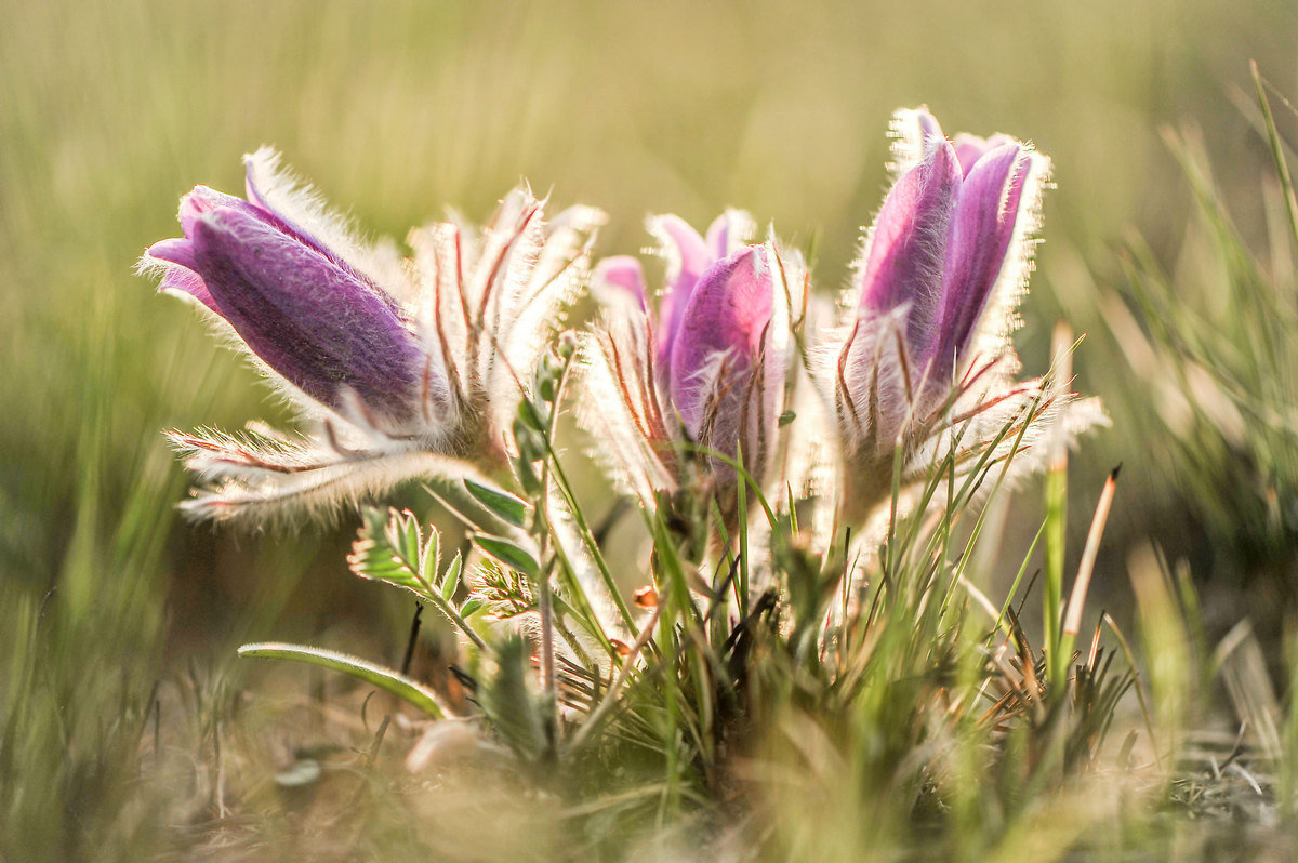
(1) Distance of the curved grass blade seen at 353,669 from the lens?
A: 27.7 cm
B: 17.5 cm
Solution: B: 17.5 cm
(2) Tell me how far it is between the purple flower bud seen at 935,286 and the curved grass blade seen at 353,669.
A: 9.1 cm
B: 4.8 cm
Solution: A: 9.1 cm
(3) what's the real distance the spot at 428,300 to the purple petal seen at 979,247
A: 10.7 cm
B: 15.7 cm
C: 7.3 cm
Solution: C: 7.3 cm
(4) the camera and the purple petal seen at 979,247 less than 10 cm apart?
A: Yes
B: No
Solution: B: No
(5) Report the depth value at the purple flower bud seen at 935,286.
A: 33.9 cm
B: 18.0 cm
Solution: B: 18.0 cm
(6) Depth estimate for the spot at 1004,186, please.
A: 46.0 cm
B: 17.6 cm
C: 28.4 cm
Solution: B: 17.6 cm
